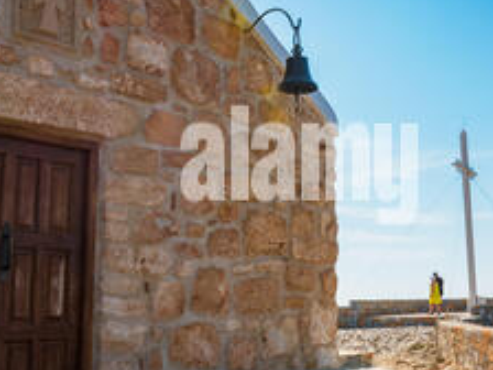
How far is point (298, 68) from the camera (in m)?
5.13
